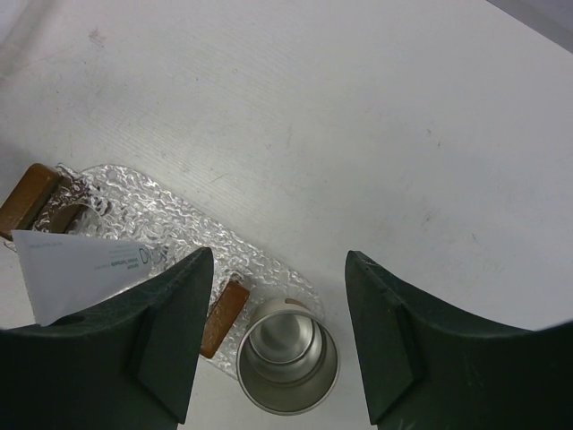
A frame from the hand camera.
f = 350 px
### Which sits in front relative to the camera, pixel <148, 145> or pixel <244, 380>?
I'd say pixel <244, 380>.

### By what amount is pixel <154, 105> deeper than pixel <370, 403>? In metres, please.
Around 0.241 m, I think.

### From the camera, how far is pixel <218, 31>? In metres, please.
Estimated at 0.360 m.

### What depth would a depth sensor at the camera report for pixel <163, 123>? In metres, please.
The depth is 0.349 m.

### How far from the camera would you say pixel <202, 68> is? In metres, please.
Approximately 0.356 m.

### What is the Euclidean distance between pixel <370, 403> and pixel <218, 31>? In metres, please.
Around 0.364 m, point to point.

